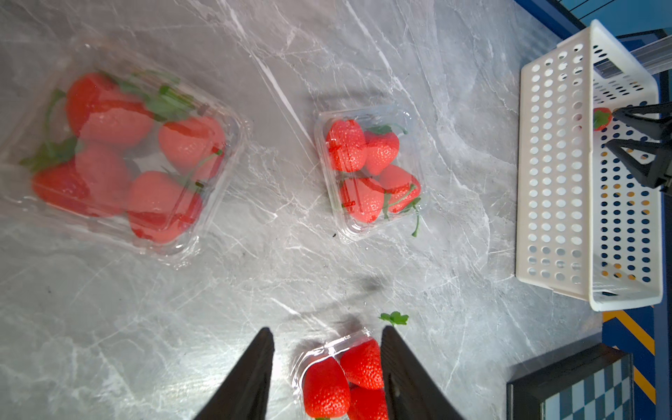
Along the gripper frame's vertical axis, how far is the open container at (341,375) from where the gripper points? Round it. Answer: 0.13 m down
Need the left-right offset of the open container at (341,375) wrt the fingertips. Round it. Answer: 0.01 m right
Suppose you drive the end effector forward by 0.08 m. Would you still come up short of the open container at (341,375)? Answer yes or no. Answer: no
